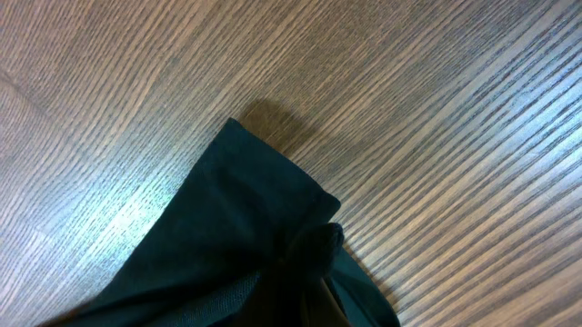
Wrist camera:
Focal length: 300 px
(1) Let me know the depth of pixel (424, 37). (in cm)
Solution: About 13.8 centimetres
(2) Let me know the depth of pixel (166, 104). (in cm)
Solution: About 16.5 centimetres
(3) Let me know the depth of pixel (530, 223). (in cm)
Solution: About 15.2 centimetres
